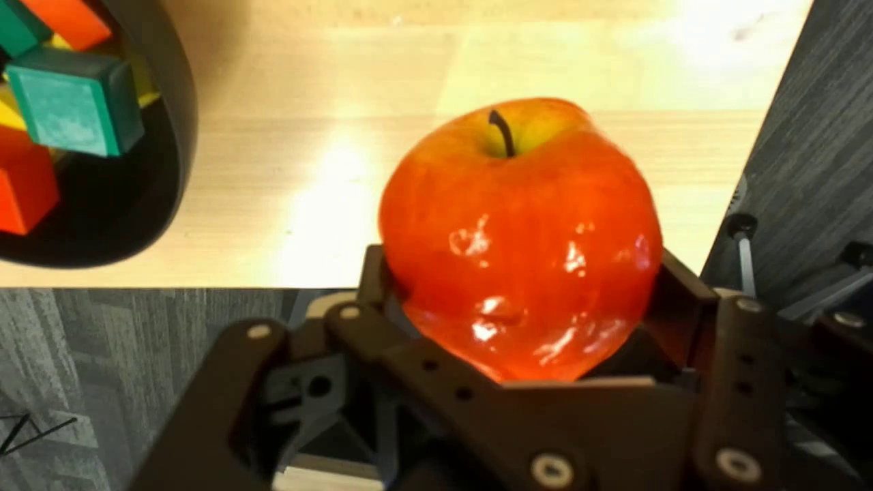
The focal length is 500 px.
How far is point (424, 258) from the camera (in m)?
0.130
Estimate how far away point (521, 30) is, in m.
0.240
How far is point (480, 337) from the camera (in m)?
0.131
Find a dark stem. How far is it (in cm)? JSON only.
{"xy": [507, 136], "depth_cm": 14.9}
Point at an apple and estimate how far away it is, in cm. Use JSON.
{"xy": [518, 253], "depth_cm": 12.1}
